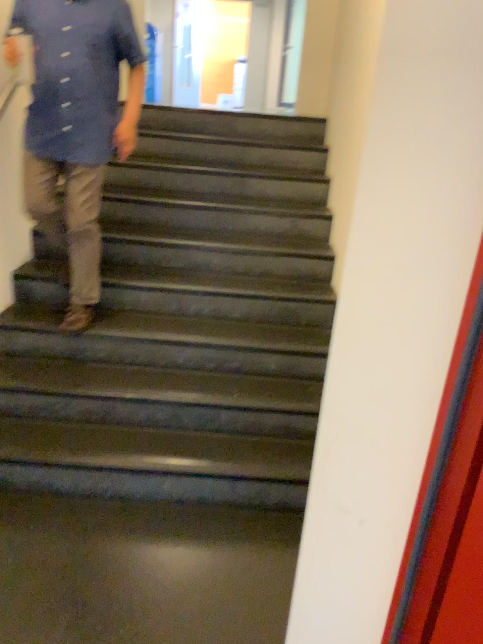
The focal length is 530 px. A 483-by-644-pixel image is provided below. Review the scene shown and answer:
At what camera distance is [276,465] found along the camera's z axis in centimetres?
219

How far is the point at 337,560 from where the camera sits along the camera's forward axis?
1.01 metres

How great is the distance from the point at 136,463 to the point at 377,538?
1458mm

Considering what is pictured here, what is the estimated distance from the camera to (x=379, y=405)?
84 cm

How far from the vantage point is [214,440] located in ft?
7.62

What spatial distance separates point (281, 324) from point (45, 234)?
1316 millimetres

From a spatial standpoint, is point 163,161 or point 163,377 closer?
point 163,377

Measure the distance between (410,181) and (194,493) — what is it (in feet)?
5.69

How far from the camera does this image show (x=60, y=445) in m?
2.20

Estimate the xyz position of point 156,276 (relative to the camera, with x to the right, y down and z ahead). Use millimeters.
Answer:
(-454, -205, 2855)

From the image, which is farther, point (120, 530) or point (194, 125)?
point (194, 125)

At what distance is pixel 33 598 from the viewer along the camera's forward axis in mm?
1710

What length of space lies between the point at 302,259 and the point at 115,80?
1272 millimetres

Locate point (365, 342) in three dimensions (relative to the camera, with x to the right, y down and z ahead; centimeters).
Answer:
(20, 4, 88)

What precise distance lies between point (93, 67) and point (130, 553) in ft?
6.24

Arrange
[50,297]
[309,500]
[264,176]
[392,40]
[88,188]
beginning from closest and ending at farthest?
[392,40] < [309,500] < [88,188] < [50,297] < [264,176]

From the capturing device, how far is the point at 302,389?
2.46m

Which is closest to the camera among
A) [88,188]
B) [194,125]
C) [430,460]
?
[430,460]

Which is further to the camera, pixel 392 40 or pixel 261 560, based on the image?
pixel 261 560

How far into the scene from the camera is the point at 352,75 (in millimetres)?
2795

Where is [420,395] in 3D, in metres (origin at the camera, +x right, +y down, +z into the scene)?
(0.25, 0.11, 0.75)

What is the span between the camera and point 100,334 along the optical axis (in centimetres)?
256

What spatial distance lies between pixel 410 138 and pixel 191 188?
2.57m
